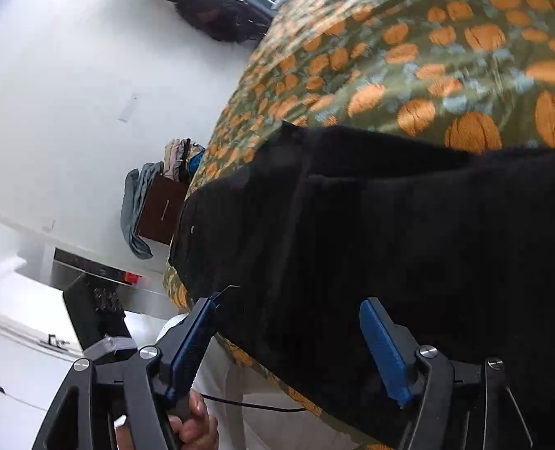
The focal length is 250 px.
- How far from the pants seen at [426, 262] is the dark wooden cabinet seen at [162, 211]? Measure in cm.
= 154.6
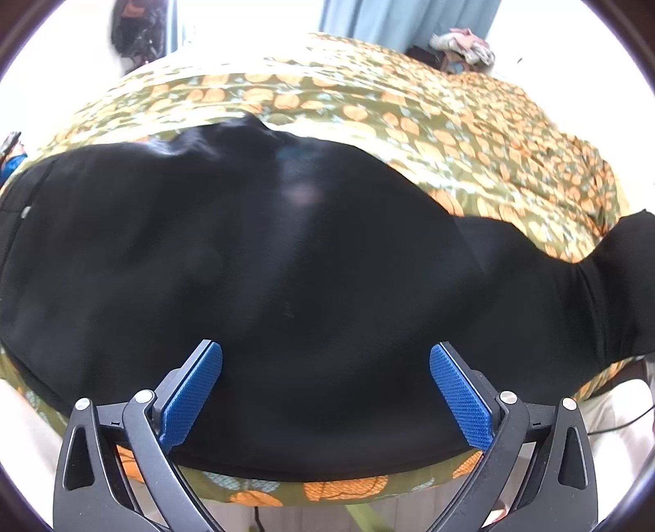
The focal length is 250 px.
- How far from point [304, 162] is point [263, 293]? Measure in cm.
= 10.4
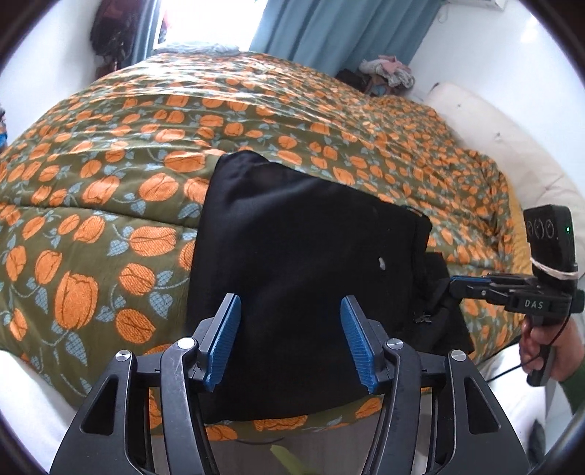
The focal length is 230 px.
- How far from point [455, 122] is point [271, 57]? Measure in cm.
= 127.2
